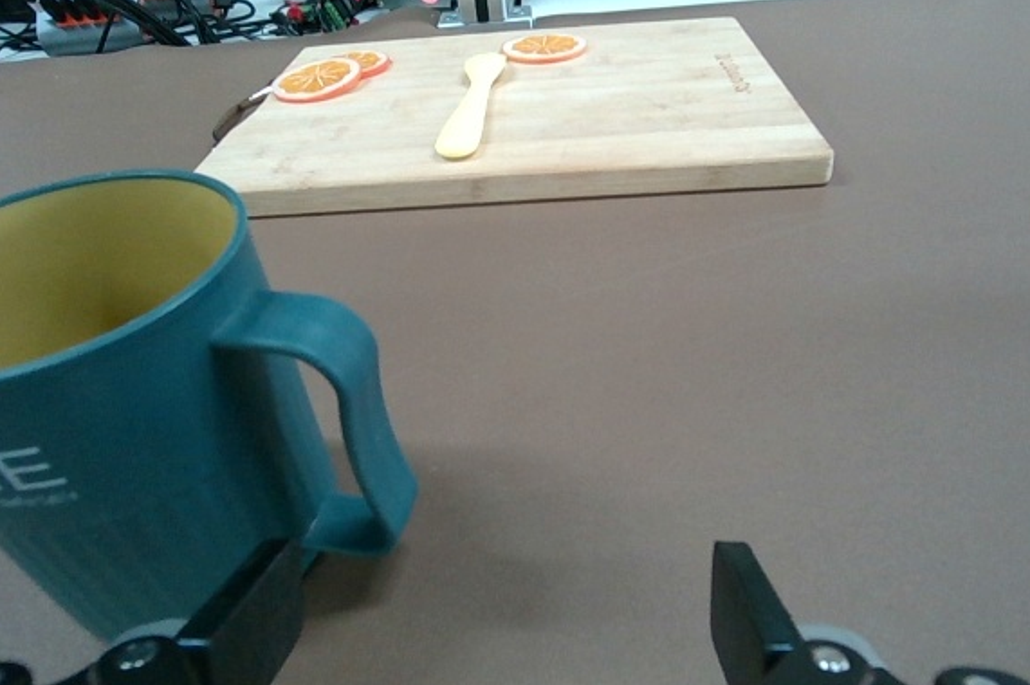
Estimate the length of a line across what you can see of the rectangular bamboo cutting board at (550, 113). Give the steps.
Physical size ≈ 32.5 cm
Edges: (233, 131), (795, 100)
Size in the image = √((795 − 233)² + (131 − 100)²) = 563 px
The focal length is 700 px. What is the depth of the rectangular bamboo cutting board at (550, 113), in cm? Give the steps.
Depth = focal length × physical size / size in the image = 700 × 32.5 / 563 = 40.4 cm
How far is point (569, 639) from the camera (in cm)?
17.4
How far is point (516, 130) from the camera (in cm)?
38.2
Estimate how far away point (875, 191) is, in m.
0.338
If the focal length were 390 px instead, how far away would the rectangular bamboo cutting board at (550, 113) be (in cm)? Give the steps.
Depth = focal length × physical size / size in the image = 390 × 32.5 / 563 = 22.5 cm
